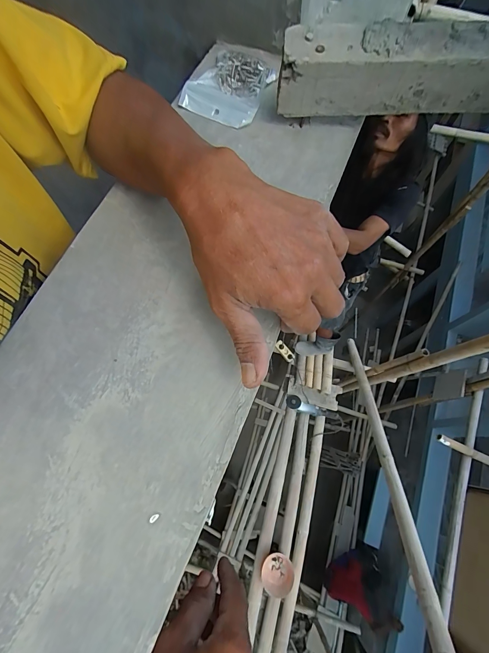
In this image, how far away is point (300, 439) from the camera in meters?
2.168

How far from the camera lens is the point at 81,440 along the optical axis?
221 mm

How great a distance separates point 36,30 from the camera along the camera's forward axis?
0.736 ft

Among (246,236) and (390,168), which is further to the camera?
(390,168)

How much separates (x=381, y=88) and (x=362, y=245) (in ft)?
2.437

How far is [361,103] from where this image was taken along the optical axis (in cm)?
30.1

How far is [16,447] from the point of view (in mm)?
219

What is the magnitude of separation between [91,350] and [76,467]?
84 millimetres

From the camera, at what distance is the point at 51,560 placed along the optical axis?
0.195 m

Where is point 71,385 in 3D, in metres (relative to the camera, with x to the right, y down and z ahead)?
(-0.131, 0.045, 0.234)

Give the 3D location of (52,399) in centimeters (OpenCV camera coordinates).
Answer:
(-14.3, 5.4, 23.1)

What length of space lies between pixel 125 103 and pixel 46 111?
0.058 m

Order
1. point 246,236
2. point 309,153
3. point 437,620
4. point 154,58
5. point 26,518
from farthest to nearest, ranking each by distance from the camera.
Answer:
point 437,620 → point 154,58 → point 309,153 → point 26,518 → point 246,236

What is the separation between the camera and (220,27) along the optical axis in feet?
1.230

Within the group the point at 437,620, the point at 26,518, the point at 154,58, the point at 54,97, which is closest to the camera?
the point at 26,518

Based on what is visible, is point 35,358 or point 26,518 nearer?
point 26,518

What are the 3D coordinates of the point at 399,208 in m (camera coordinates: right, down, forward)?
(0.486, -0.369, 0.967)

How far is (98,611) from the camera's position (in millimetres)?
186

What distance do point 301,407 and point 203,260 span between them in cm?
207.3

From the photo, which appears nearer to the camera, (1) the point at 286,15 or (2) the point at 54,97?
(2) the point at 54,97

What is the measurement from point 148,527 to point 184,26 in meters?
0.542

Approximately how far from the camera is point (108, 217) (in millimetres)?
290

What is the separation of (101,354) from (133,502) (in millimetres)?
109
